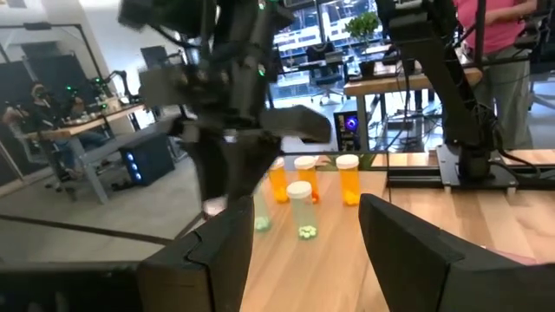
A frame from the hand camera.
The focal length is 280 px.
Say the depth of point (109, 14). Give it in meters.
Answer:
3.8
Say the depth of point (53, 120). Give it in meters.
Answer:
3.0
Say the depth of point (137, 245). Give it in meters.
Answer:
2.1
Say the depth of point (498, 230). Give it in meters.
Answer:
0.5
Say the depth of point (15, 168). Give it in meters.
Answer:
3.6
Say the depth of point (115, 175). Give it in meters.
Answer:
3.4
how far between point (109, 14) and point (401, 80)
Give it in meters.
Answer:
4.1
